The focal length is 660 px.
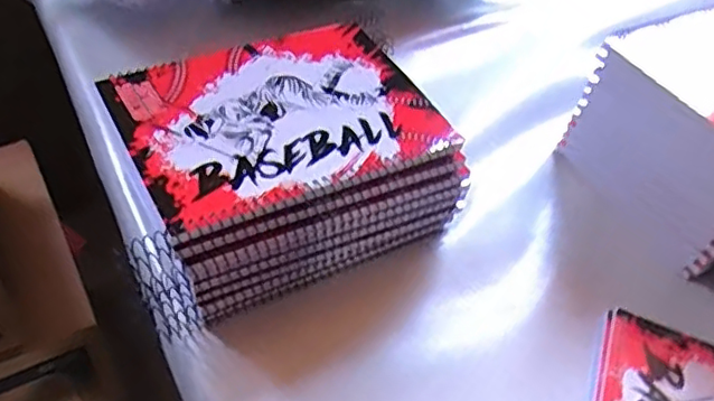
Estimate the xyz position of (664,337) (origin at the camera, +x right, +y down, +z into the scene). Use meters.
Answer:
(0.199, 0.089, 0.431)

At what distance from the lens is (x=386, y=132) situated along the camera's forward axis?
0.43 m

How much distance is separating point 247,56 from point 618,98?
280 mm

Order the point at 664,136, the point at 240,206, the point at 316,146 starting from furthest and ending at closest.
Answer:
1. the point at 664,136
2. the point at 316,146
3. the point at 240,206

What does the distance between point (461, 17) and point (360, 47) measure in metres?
0.24

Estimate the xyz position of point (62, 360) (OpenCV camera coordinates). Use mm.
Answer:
(-391, 212, 882)

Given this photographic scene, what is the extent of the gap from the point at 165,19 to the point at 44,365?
1.651 feet

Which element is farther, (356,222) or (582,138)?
(582,138)

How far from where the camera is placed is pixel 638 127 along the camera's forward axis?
19.76 inches

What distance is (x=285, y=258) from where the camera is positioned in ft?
1.35

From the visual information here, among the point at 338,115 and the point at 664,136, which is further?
the point at 664,136

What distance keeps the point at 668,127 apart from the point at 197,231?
0.35m

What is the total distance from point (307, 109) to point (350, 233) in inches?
3.42

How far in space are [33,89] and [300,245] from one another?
0.94 meters

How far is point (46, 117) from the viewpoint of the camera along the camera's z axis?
1205mm

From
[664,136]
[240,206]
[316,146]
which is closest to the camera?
[240,206]

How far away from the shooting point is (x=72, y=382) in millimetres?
918

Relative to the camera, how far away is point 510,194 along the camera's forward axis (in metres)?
0.54

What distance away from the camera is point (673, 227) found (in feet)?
1.64

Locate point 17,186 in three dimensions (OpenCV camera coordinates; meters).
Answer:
(-0.546, -0.022, 1.068)

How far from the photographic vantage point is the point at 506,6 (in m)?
0.71

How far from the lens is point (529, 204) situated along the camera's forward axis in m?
0.53

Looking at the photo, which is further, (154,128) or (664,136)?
(664,136)
